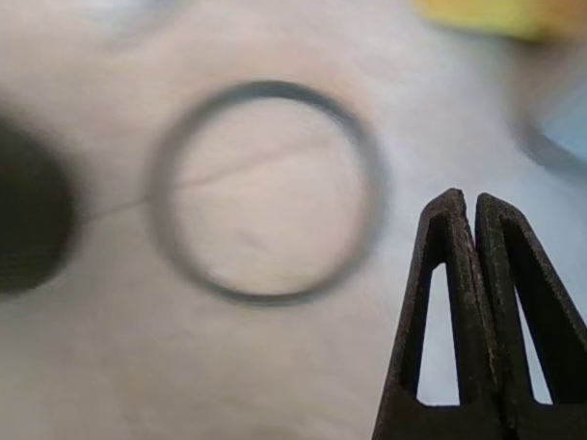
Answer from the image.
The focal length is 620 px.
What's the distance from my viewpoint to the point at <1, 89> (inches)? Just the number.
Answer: 30.2
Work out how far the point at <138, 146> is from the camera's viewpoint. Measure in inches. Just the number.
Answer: 29.5
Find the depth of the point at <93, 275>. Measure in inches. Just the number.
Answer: 29.1
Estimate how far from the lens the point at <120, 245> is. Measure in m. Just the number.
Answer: 0.739
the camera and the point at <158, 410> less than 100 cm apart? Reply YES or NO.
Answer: YES
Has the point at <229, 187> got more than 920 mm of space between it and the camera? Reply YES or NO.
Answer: NO
